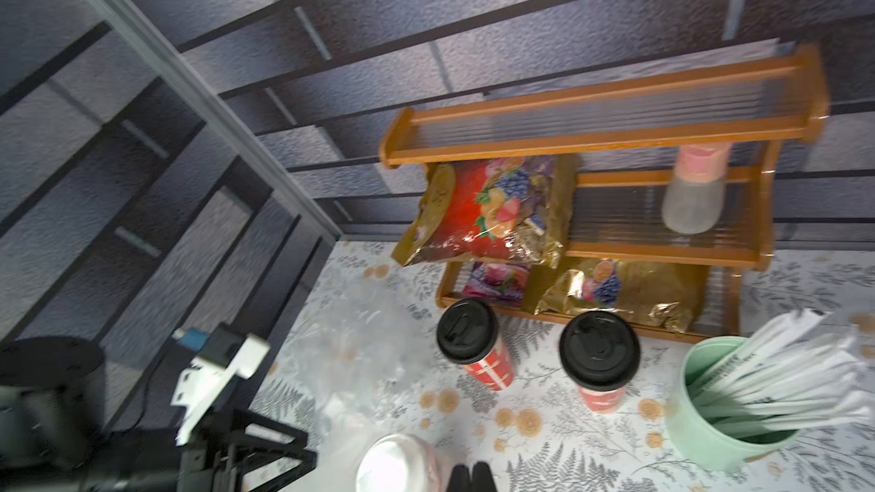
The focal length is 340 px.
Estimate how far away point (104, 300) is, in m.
0.582
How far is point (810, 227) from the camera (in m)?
0.530
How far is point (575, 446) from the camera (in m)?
0.503
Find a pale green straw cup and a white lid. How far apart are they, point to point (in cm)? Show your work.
Pale green straw cup: pixel (718, 452), depth ≈ 37.0 cm
White lid: pixel (395, 484), depth ≈ 37.9 cm
Difference in the image plane ≈ 35.2 cm
Depth difference = 37.9 - 37.0 = 0.9 cm
Straight-line distance = sqrt(difference in the image plane^2 + depth difference^2) = sqrt(35.2^2 + 0.9^2) = 35.2 cm
